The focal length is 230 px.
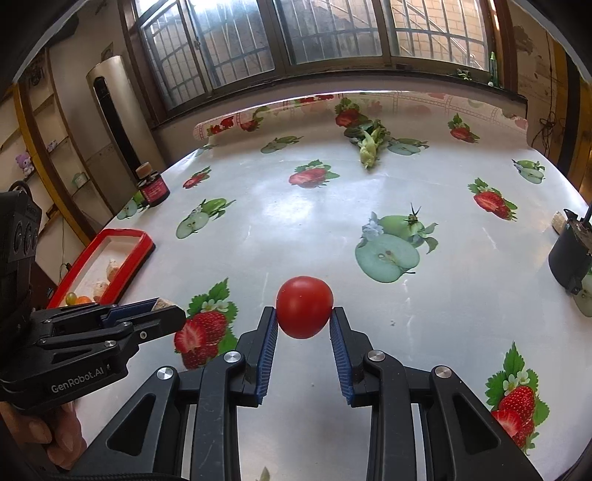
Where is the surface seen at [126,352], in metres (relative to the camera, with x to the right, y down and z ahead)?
(-0.098, 0.055, 0.091)

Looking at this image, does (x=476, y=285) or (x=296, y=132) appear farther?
(x=296, y=132)

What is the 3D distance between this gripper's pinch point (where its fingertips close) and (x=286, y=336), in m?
0.05

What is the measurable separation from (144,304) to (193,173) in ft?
1.38

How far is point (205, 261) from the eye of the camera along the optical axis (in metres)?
0.24

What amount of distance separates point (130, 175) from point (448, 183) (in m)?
2.26

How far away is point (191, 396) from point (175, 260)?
0.780ft

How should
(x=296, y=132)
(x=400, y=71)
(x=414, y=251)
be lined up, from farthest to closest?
(x=400, y=71)
(x=296, y=132)
(x=414, y=251)

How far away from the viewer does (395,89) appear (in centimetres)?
86.5

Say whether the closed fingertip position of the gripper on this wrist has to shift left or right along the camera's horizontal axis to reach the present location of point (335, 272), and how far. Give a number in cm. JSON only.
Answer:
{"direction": "right", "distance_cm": 2.8}

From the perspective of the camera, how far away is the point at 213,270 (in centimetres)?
23.1

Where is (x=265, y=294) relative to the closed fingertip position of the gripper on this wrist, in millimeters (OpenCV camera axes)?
(-34, -1, 68)

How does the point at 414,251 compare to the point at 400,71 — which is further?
the point at 400,71

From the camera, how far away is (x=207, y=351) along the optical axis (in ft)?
0.55

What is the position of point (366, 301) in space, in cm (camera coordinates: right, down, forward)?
(5.1, 3.7, 17.3)

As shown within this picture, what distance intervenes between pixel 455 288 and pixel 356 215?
13.1cm

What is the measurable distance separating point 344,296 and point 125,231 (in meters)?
0.36

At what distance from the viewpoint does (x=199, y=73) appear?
117.5cm

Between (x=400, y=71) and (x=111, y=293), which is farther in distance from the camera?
(x=400, y=71)

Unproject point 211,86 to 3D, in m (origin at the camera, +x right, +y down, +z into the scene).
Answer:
(-0.694, -1.297, 1.297)

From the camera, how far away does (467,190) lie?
23.8cm

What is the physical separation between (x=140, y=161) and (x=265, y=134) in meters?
1.65

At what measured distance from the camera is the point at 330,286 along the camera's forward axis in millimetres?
189

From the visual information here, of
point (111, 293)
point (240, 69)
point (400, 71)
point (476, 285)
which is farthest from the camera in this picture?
point (240, 69)

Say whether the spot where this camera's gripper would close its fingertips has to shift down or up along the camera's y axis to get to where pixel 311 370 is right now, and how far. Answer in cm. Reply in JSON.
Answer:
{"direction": "down", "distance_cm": 4.4}

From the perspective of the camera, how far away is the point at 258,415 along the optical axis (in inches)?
5.00

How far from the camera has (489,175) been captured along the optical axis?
25.3 centimetres
